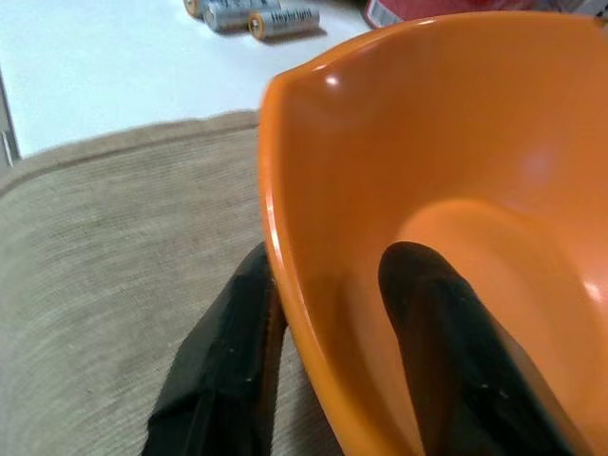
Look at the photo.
Estimate the distance between the camera and the surface at [292, 383]. Use inches. Tell me briefly. 4.7 inches.
Tell me the distance from the viewpoint to the surface at [217, 63]. Use inches. Tell me briefly. Looks like 8.2 inches.
Depth ordering question: the surface at [365, 17] in front of the surface at [143, 168] relative to the camera? Yes or no? no
What distance is the surface at [6, 288] from the camera at? Use inches. Tell me briefly. 5.1 inches, roughly.
Find the depth of the surface at [14, 277]. Use inches. Tell me briefly. 5.0 inches.
Please tell me the depth of the surface at [58, 159] as seen from the camera. Use inches. Tell me briefly. Close to 5.7 inches.
So how far is the surface at [365, 17] from the surface at [143, 168]? Use inches. Tell me briefly. Looks like 8.2 inches.
The surface at [14, 277] is how far from the surface at [58, 159]? Use inches. Tell me briefly. Somewhere around 1.8 inches.
